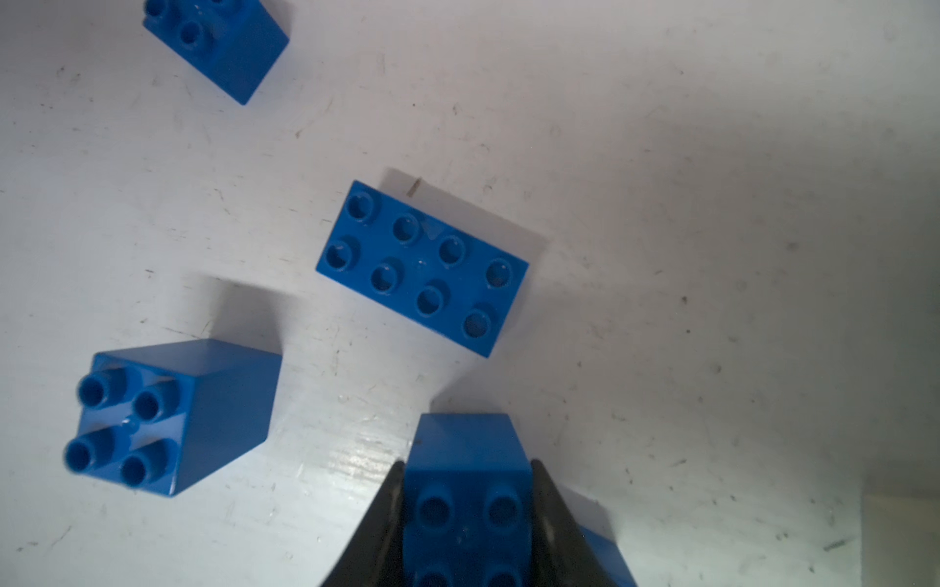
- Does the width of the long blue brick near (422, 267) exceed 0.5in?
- yes
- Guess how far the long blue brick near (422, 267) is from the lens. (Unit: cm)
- 10.6cm
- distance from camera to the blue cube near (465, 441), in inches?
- 3.7in
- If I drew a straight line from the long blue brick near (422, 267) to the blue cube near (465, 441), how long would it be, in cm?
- 5.1cm
